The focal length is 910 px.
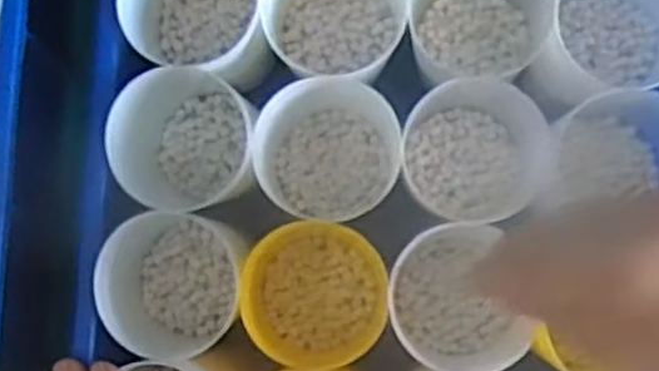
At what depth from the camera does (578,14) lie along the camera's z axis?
458 mm

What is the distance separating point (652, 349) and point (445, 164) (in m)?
0.190

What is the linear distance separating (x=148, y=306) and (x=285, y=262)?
0.069 m

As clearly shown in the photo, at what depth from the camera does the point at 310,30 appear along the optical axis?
0.458 m

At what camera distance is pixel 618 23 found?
17.82 inches

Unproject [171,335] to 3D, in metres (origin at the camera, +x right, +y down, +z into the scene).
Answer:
(-0.076, 0.072, 0.430)

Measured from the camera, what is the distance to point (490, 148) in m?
0.448

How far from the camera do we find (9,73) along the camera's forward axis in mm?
407

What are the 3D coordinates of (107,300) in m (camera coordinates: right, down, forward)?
(-0.096, 0.050, 0.388)

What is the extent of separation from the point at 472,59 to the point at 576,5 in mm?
59

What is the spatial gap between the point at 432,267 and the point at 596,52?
0.131 meters

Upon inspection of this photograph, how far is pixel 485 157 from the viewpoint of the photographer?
447 millimetres

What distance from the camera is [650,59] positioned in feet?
1.461

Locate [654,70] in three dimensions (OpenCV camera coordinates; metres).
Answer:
(0.152, -0.054, 0.444)

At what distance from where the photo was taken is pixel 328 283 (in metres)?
0.437

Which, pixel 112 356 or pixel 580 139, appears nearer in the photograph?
pixel 112 356

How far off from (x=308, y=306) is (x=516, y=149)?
0.125 metres

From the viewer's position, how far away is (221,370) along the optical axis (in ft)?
1.290

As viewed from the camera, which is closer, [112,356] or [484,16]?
[112,356]
